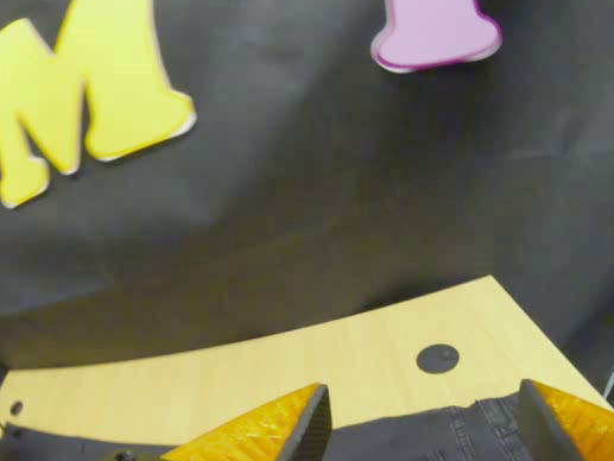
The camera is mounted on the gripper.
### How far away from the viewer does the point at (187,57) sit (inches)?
14.3 inches

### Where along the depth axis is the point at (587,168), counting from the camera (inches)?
16.4 inches

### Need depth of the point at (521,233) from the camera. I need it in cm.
48.1 centimetres

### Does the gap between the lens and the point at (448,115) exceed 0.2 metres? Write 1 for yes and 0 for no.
1

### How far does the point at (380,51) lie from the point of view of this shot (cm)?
36.4 centimetres

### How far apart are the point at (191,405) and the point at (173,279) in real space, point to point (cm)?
19.5 centimetres

